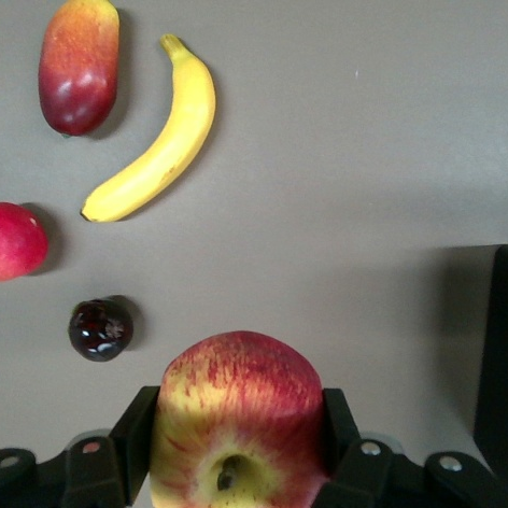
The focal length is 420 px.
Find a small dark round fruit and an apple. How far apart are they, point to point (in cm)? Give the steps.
Small dark round fruit: at (100, 328), depth: about 39.6 cm
Apple: at (237, 398), depth: about 13.2 cm
Gap in the image plane: about 15.0 cm
Depth gap = 39.6 - 13.2 = 26.4 cm
Distance = sqrt(gap in the image plane^2 + depth gap^2) = sqrt(15.0^2 + 26.4^2) = 30.4 cm
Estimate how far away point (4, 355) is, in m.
0.458
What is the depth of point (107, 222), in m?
0.427
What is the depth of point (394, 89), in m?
0.394
